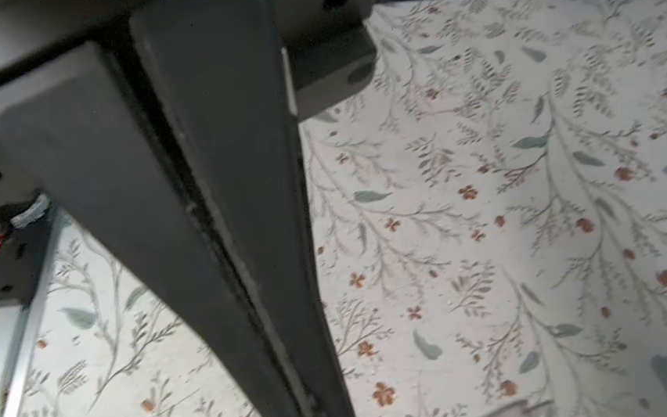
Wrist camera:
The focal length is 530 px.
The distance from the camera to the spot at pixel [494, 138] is 53 cm.
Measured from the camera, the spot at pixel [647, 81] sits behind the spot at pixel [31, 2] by 49 cm.
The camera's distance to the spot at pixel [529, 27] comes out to 63 cm.
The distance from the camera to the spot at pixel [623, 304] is 42 cm.
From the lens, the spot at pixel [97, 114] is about 8 cm away.
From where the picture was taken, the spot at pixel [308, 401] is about 9 cm away.
